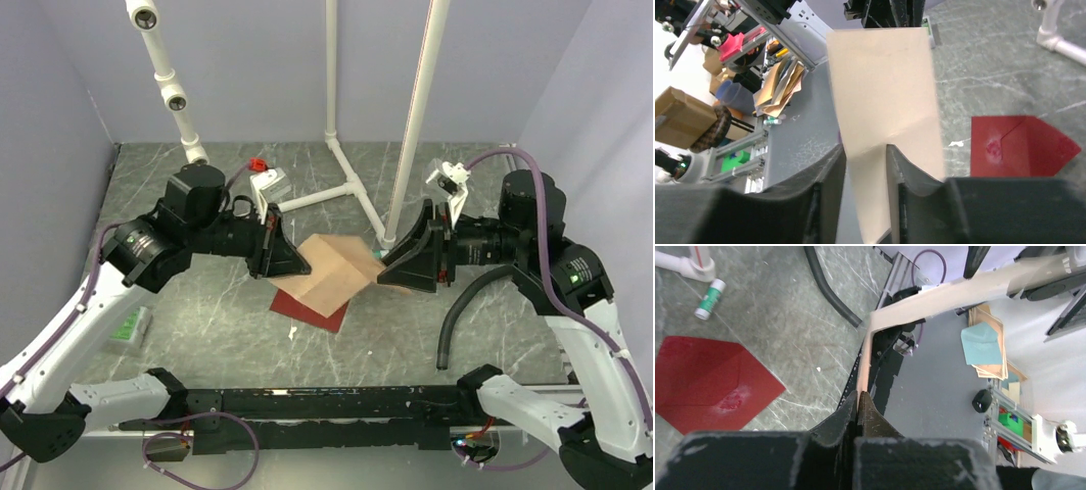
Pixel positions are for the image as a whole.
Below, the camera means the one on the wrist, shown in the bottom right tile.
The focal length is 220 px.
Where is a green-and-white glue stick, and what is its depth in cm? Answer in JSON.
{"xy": [710, 298], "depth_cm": 39.6}
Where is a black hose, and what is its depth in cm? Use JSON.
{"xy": [830, 291], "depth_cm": 53.1}
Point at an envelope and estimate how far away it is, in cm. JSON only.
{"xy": [711, 383], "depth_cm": 38.2}
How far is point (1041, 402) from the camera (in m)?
1.700
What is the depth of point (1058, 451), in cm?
79.8
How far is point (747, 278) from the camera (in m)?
0.458
